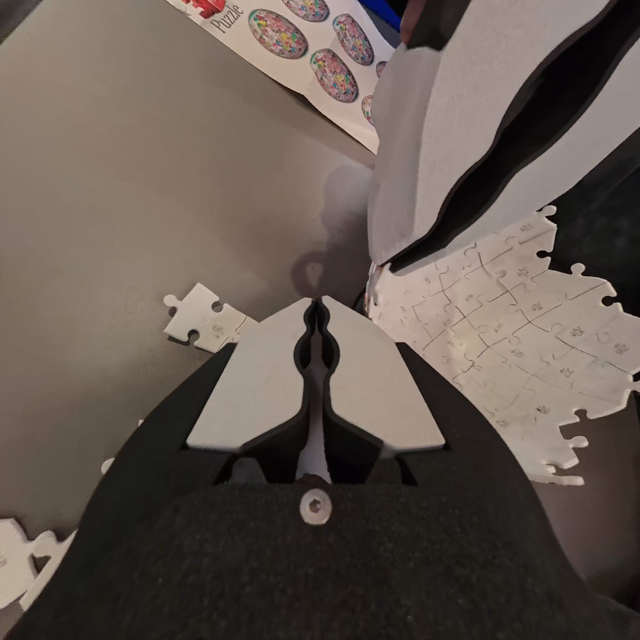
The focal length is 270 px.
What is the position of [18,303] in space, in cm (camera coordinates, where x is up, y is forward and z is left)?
(0.7, 10.7, 12.0)

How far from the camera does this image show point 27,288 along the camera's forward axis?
109 millimetres

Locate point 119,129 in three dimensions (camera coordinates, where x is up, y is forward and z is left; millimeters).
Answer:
(99, 139, 104)

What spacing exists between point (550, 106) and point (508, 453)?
0.286 ft

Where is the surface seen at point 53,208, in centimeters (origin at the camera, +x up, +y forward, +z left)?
(5.0, 11.9, 11.8)

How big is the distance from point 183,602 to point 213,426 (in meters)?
0.033

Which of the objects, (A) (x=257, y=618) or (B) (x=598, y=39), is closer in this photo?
(A) (x=257, y=618)

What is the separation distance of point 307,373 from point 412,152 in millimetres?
114

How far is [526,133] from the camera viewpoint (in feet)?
0.237

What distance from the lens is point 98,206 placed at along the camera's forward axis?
0.417ft

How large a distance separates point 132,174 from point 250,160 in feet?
0.218

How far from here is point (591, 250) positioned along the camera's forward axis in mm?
282

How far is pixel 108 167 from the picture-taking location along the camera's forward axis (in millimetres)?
133

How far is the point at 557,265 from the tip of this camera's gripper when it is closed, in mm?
313

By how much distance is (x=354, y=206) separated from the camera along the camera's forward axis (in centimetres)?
19.7

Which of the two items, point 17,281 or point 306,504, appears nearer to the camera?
point 306,504

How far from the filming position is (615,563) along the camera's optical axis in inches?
8.78

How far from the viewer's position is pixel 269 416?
0.228 feet

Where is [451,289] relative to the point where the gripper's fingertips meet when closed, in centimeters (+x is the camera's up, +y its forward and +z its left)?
(1.1, 4.0, -9.1)

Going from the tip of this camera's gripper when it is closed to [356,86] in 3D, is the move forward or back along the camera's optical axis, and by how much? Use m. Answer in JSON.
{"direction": "forward", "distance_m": 0.088}

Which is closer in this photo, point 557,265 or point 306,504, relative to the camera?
point 306,504

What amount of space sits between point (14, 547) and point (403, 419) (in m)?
0.135

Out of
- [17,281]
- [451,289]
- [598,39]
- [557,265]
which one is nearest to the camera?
[598,39]

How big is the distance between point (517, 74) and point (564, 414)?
0.151 m

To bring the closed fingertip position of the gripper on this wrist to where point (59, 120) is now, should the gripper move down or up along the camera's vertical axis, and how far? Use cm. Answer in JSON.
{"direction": "up", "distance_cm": 8.6}

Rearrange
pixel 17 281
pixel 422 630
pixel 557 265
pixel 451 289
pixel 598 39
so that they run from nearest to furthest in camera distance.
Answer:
pixel 422 630, pixel 598 39, pixel 17 281, pixel 451 289, pixel 557 265

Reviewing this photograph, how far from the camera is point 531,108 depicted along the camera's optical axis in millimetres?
73
